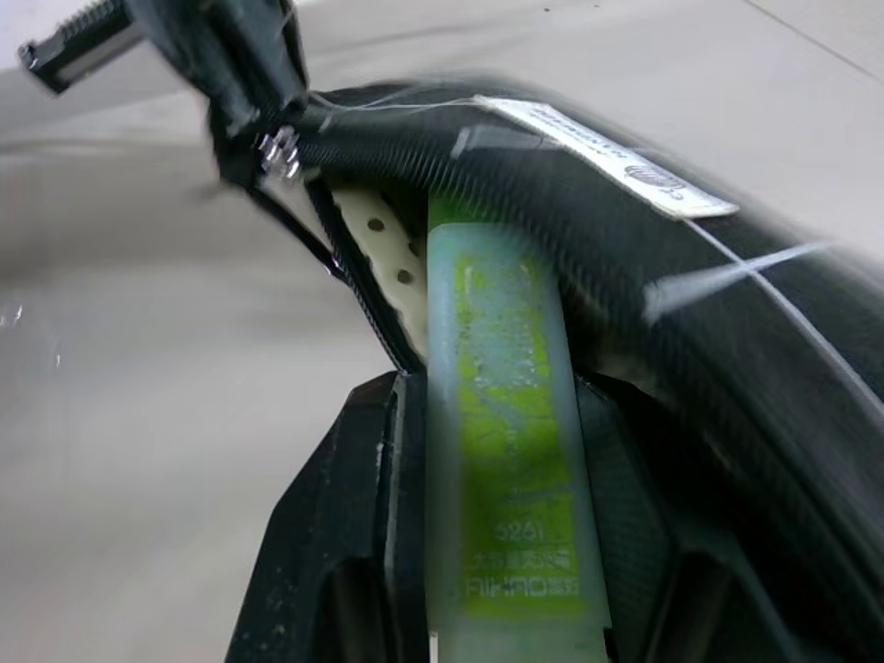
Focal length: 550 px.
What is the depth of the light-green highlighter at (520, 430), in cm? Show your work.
Actual size ≈ 2.2 cm
Edges: (428, 430), (579, 430)
Apparent size = 579 - 428 = 151 px
Depth = focal length * actual size / apparent size = 550 * 2.2 / 151 = 8.0 cm
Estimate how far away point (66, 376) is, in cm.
19.4
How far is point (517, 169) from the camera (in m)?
0.088
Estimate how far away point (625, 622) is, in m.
0.065
